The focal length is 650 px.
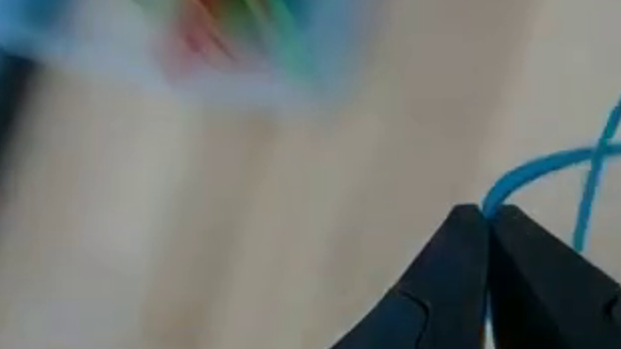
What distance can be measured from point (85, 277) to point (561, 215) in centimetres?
21.1

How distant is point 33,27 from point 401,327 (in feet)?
1.064

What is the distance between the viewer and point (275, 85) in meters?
0.287

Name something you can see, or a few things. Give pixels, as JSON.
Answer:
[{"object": "thin blue rubber band", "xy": [617, 141]}]

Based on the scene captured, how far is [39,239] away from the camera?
32.5 cm

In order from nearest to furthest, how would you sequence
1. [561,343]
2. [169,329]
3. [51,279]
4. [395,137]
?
[561,343] → [395,137] → [169,329] → [51,279]

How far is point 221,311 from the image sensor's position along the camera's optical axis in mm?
285

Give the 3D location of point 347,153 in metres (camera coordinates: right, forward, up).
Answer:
(0.016, 0.270, 0.009)

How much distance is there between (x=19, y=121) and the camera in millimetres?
338

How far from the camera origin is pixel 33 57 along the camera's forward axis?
340 mm

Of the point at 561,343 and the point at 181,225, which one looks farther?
the point at 181,225

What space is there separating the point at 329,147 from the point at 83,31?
143mm

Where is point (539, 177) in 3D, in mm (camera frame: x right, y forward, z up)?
(87, 239, -1)

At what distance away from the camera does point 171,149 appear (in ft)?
0.996

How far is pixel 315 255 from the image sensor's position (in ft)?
0.891

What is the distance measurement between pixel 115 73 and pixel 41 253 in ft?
0.296

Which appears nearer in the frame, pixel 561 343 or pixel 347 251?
pixel 561 343

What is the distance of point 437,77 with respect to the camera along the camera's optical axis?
25.8 cm
